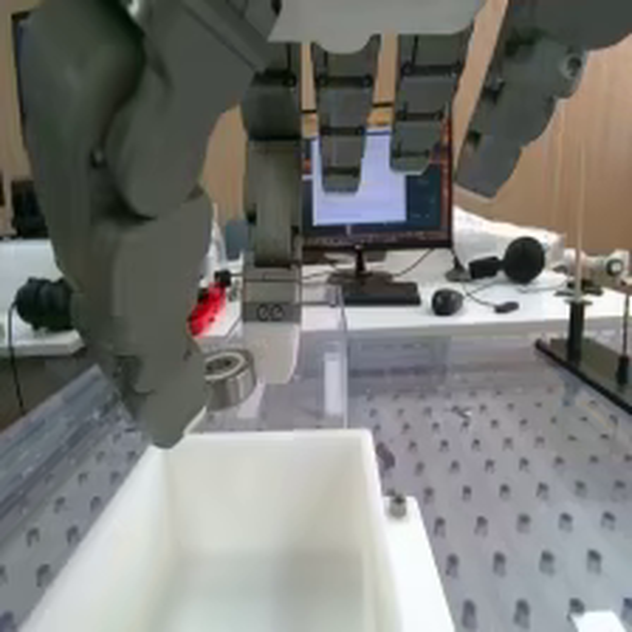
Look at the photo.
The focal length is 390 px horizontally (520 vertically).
Relative to point [455, 540], point [438, 170] is further back by 88 centimetres.
The nearer to the camera, of point [1, 404] and point [548, 162], is point [1, 404].
Relative to the camera, point [588, 548] sits at a depth of 20 centimetres.
Going straight from point [455, 540] to point [548, 162] covers 287 centimetres.
